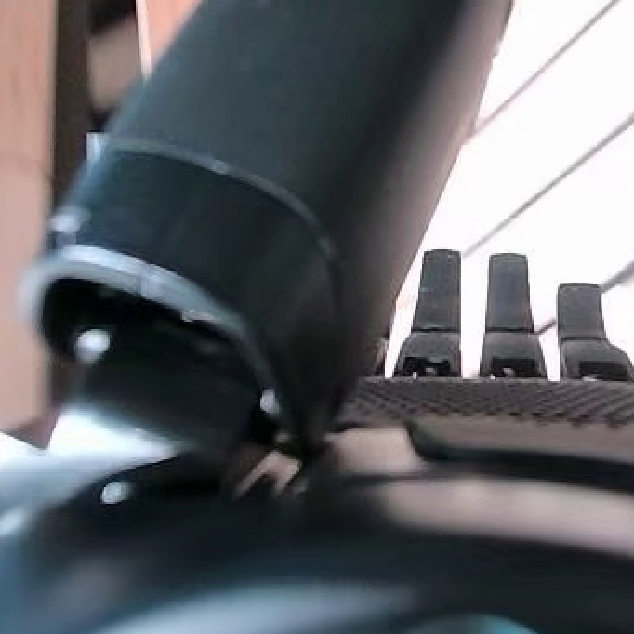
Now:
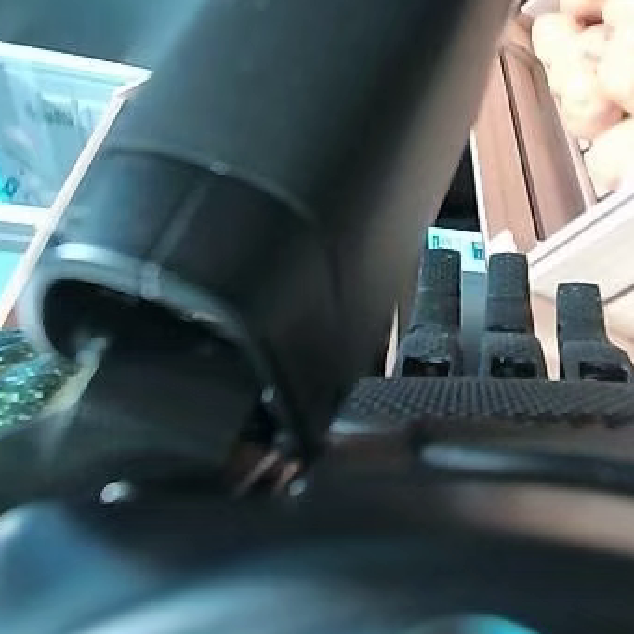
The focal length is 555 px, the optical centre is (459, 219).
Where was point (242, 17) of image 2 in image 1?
on the gripper
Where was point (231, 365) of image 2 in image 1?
on the gripper
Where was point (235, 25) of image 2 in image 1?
on the gripper
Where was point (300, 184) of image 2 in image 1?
on the gripper
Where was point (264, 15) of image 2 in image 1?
on the gripper
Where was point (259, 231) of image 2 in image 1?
on the gripper
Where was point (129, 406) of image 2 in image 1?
on the gripper
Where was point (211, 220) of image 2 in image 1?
on the gripper
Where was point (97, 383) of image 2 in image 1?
on the gripper
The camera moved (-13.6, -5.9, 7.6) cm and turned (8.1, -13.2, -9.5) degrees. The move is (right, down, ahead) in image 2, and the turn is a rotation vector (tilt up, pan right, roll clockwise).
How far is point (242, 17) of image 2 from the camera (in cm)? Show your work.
Match in image 1: it moves with the camera, so can't triangulate
Depth by eye ≈ 6.0 cm
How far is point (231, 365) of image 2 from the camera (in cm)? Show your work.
Match in image 1: it moves with the camera, so can't triangulate
Depth by eye ≈ 5.5 cm
